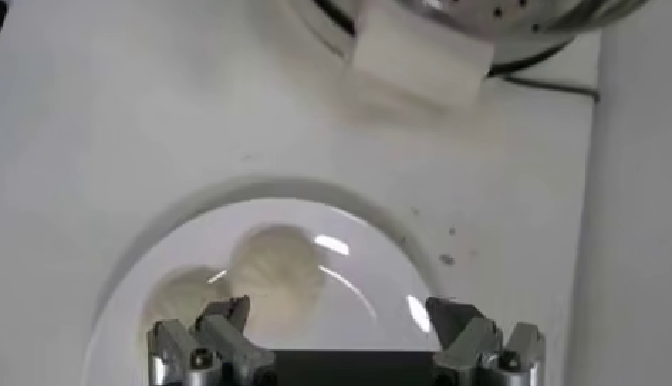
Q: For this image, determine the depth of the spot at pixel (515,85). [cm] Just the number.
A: 51.4
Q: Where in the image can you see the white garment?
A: Not found
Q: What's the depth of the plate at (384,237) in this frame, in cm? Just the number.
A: 43.0
